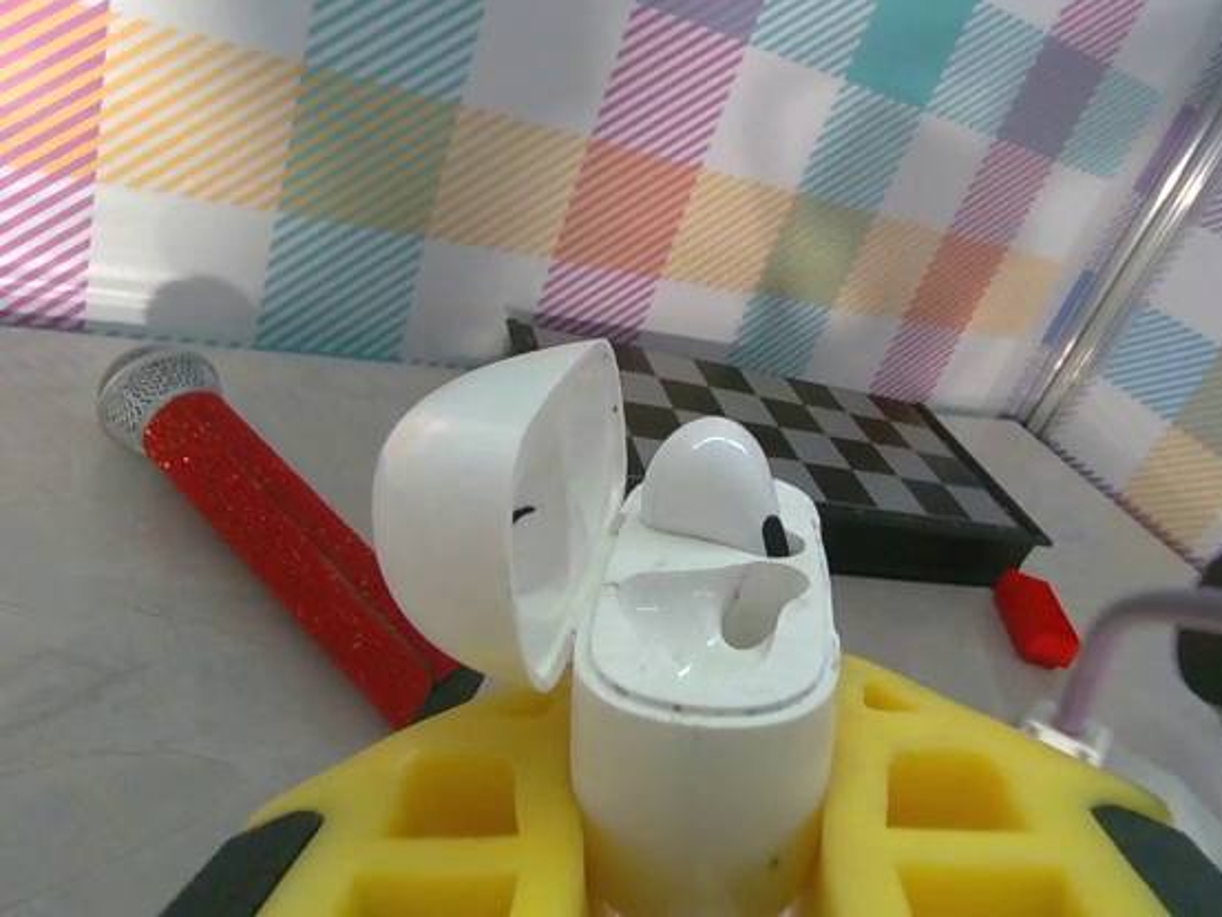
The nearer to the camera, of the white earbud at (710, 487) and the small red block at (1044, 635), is the white earbud.
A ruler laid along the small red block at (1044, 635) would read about 6.5 centimetres.
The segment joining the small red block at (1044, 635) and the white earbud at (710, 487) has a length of 50.7 centimetres.
